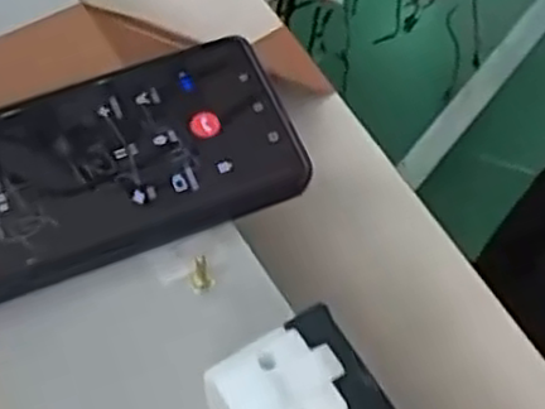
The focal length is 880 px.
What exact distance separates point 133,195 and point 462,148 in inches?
47.86

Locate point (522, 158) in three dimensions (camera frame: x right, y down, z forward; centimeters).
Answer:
(43.1, -7.9, 152.3)

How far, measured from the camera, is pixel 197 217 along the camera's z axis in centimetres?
32.8

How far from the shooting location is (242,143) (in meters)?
0.34

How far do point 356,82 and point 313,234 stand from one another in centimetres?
107.3

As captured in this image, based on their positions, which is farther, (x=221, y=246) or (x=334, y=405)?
(x=221, y=246)

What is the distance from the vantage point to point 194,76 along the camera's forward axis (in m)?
0.35

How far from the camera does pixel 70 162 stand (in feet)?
1.09

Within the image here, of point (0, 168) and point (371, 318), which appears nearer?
point (0, 168)

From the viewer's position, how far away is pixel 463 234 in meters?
1.47

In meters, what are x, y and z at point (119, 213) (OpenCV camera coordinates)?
(-0.057, 0.004, 0.324)

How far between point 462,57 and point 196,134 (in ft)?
4.23

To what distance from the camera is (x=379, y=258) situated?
409 millimetres

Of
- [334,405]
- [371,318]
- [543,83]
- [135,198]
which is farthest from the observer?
[543,83]

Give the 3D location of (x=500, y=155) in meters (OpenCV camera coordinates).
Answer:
(0.388, -0.083, 1.506)

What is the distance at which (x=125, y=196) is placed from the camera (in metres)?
0.33

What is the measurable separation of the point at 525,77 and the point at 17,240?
52.25 inches

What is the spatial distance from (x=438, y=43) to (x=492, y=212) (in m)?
0.30

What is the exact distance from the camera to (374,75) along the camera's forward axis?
1.46 metres

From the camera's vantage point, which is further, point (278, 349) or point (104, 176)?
point (104, 176)

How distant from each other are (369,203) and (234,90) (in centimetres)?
10.2

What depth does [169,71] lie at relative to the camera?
0.36 metres

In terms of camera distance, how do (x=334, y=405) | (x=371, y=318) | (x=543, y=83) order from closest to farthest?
(x=334, y=405), (x=371, y=318), (x=543, y=83)
